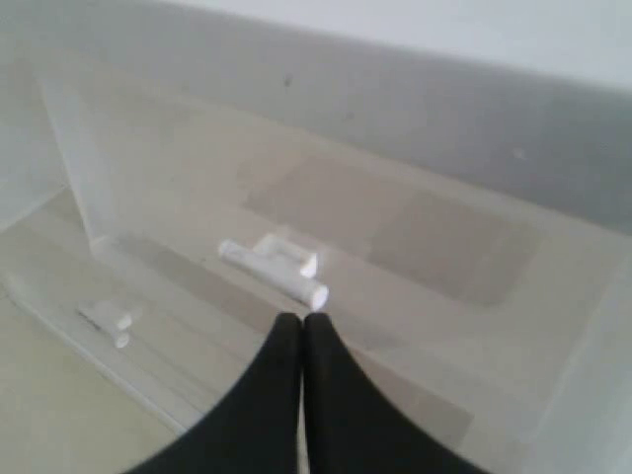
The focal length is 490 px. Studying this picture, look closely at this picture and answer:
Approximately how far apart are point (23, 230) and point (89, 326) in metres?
0.136

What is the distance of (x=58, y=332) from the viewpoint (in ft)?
1.036

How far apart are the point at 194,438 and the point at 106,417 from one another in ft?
0.787

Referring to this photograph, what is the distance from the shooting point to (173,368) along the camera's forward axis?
29.4cm

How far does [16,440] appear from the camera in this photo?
10.09 inches

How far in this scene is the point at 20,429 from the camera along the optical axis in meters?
0.262

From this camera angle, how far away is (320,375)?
87 mm

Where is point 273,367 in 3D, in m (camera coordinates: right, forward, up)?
(-0.008, 0.089, -0.027)

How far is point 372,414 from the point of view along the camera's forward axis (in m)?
0.075

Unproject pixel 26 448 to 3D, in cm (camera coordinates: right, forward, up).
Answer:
(-14.9, 25.3, -11.9)

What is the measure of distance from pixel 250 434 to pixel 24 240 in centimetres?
39.2

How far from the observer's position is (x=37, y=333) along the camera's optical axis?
0.317 metres

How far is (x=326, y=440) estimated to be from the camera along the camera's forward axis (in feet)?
0.220

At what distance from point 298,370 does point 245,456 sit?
2.9 cm

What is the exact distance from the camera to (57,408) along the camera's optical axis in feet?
0.898

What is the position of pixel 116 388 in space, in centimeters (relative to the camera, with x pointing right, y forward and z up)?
(-11.6, 28.6, -9.9)

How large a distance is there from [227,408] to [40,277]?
33.6cm
